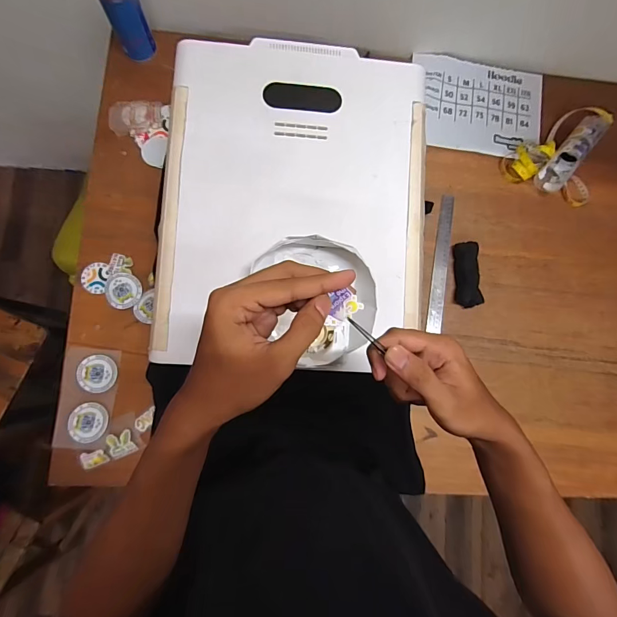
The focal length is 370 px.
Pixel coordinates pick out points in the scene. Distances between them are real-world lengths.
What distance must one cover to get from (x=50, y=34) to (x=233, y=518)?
185.4 centimetres

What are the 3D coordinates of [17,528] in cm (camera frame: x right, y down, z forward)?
(-69.2, 52.3, 87.1)

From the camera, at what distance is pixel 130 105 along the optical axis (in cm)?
73.3

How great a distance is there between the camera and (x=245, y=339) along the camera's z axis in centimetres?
25.0

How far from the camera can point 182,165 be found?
55.3 cm

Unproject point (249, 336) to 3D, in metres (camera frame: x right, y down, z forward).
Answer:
(-0.041, 0.019, 0.253)

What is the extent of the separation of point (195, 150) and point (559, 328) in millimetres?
774

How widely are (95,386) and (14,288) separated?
1138 mm

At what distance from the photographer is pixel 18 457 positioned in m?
1.284

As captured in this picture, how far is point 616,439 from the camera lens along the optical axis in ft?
2.416

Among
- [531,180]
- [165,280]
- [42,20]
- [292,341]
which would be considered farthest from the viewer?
[42,20]

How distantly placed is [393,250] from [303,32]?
870 mm

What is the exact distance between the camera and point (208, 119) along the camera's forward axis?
562 mm

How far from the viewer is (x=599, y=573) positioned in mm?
330

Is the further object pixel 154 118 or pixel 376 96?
pixel 154 118

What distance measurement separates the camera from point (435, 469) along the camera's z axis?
2.252 ft

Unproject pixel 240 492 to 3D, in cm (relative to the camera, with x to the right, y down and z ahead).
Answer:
(-12.7, 34.4, 68.5)

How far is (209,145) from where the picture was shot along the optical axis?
1.832 feet

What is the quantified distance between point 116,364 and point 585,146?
39.98 inches

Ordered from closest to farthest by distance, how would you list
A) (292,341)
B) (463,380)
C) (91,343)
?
(292,341) < (463,380) < (91,343)

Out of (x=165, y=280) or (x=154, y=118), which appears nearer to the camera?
(x=165, y=280)

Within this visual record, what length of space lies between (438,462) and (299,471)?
26.6 centimetres
